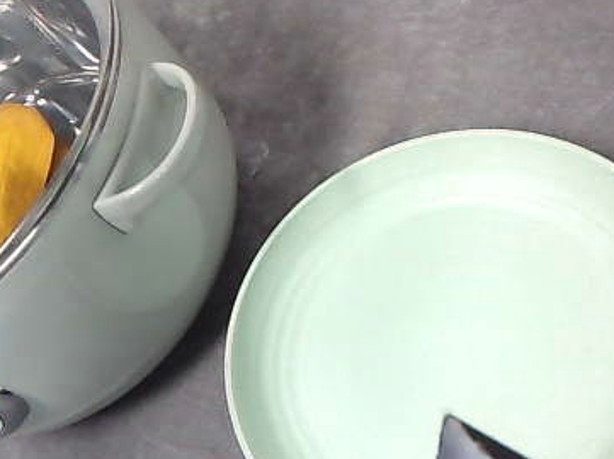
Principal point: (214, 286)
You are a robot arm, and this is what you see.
<question>hey, could you tell me where the corn is compared to the gripper's fingertips? i'd like x, y, z in centimetres, with the camera's axes being x right, y down, z forward.</question>
<answer>(-11.0, -10.7, 28.9)</answer>
